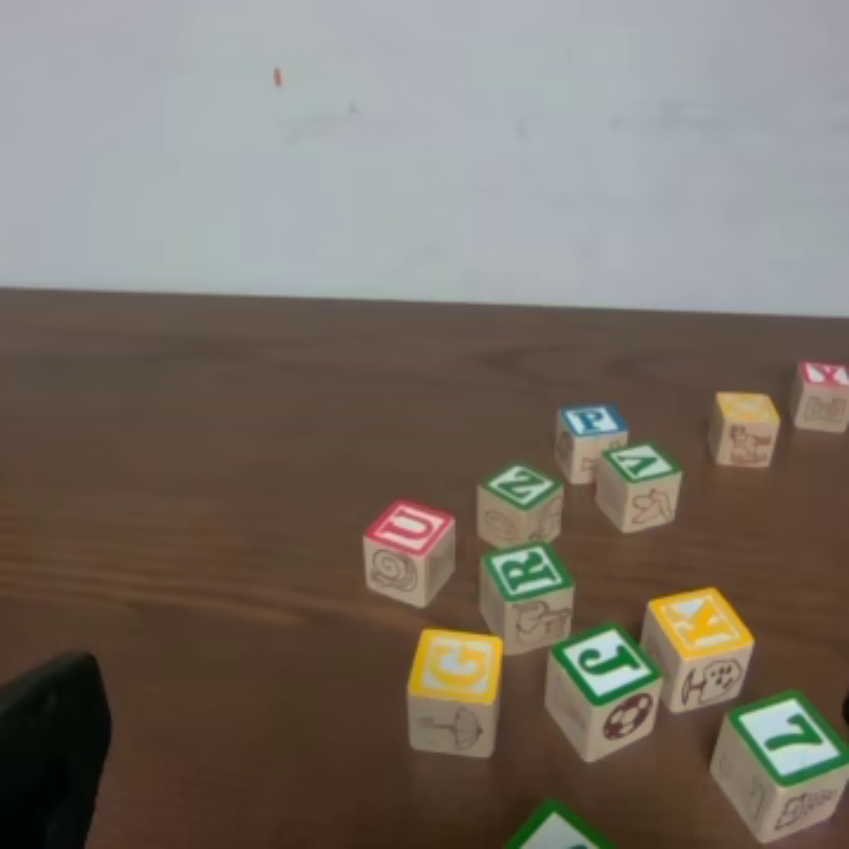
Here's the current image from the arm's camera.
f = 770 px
Where does the yellow block at pixel (x=458, y=659) sit laterally compared with the fingertips?
-> 0.4 centimetres to the left.
how far away is the yellow block at pixel (x=458, y=659) from the camera in this shot
A. 117.5 centimetres
B. 56.3 centimetres
C. 26.9 centimetres
-> C
